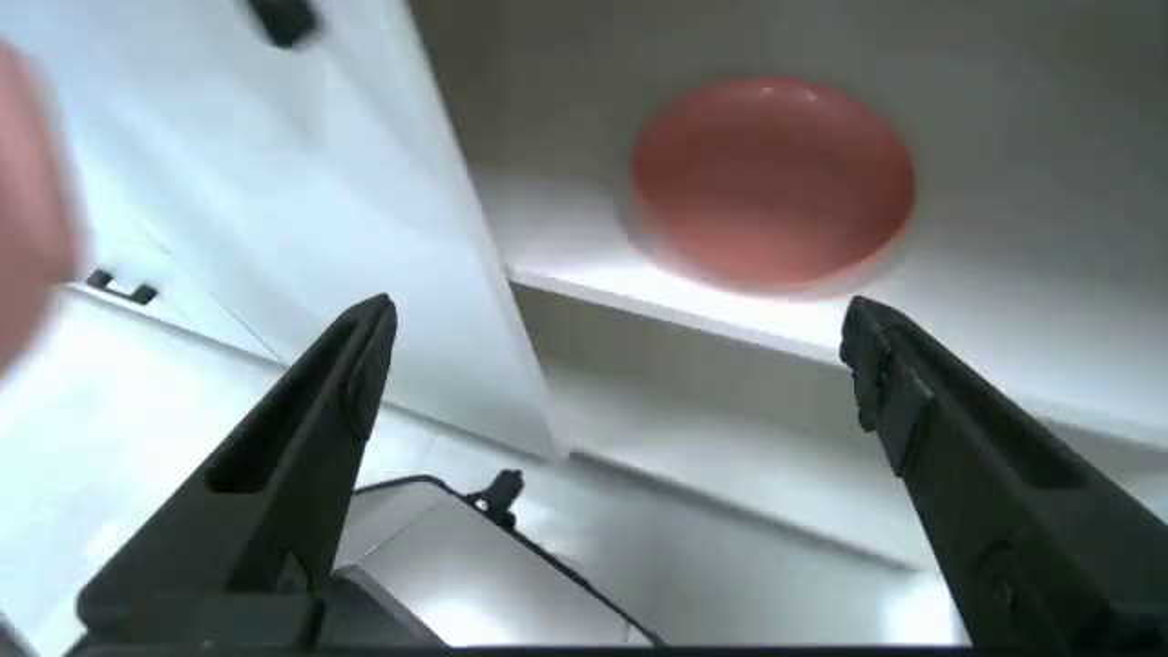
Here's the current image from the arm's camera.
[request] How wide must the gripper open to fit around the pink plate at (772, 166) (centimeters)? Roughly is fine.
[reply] Roughly 15 cm.
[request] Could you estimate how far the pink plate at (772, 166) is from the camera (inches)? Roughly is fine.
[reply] Around 14 in.
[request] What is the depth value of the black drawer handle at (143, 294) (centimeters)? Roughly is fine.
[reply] It's roughly 70 cm from the lens.
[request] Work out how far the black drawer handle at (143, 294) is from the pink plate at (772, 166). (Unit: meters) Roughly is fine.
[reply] roughly 0.72 m
